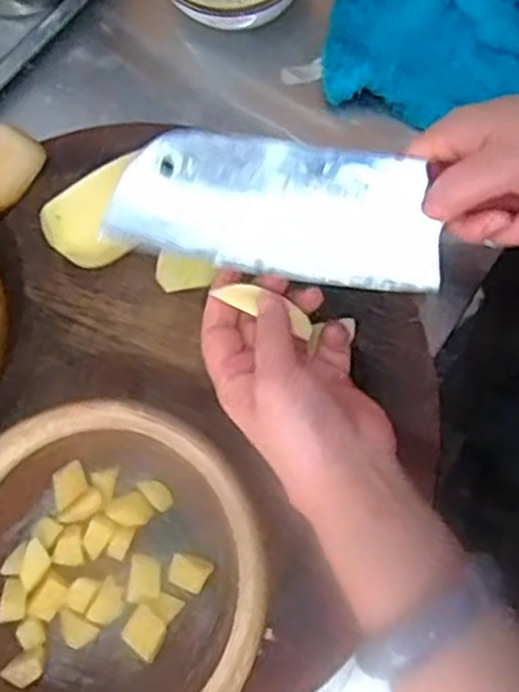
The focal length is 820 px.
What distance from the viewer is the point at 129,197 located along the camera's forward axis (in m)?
0.43

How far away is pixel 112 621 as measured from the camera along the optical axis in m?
0.48

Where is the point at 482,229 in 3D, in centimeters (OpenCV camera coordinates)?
(11.4, -6.0, 41.1)

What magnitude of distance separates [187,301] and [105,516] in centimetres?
13.3

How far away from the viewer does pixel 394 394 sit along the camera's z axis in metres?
0.51

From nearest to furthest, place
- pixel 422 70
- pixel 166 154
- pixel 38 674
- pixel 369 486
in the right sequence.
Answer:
pixel 369 486
pixel 166 154
pixel 38 674
pixel 422 70

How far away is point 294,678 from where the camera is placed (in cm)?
49.3

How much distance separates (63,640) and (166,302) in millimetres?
194

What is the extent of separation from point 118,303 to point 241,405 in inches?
5.54

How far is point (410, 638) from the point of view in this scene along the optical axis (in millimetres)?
369

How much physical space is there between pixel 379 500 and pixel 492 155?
0.17m

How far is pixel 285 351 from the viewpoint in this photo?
41.0 centimetres

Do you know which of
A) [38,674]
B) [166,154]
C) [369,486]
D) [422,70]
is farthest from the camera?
[422,70]

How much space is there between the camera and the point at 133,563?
1.614 feet

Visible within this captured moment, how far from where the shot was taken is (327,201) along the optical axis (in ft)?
1.38

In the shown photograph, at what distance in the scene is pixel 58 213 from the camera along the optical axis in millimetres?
491

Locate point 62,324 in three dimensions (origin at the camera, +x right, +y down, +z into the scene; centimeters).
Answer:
(-12.4, -1.5, 52.6)

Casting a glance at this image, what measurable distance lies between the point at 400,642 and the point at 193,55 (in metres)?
0.48

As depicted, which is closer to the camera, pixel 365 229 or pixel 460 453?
pixel 365 229

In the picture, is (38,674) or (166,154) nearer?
(166,154)

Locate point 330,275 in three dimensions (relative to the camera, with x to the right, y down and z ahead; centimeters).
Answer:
(3.8, -3.8, 43.2)

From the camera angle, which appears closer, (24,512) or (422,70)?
(24,512)

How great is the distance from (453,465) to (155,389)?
0.606ft
